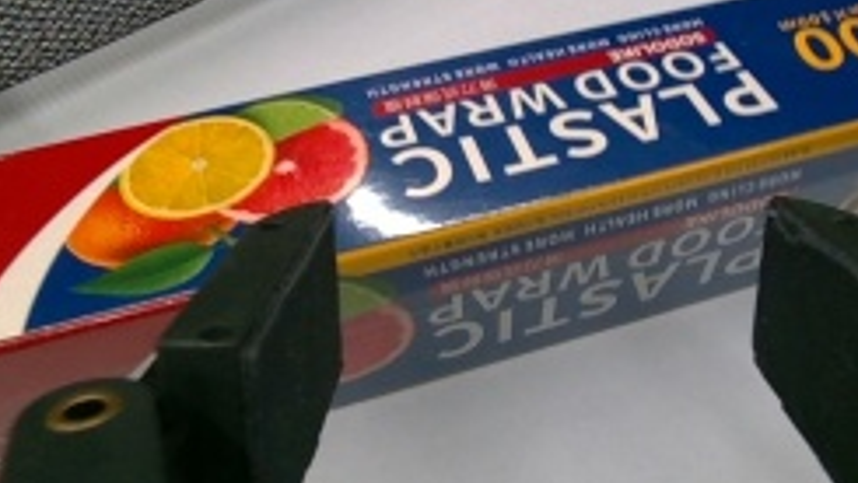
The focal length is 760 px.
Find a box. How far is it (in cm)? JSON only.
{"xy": [551, 173], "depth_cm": 15.7}
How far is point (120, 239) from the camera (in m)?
0.146
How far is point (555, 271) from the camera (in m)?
0.169
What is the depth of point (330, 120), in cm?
16.7
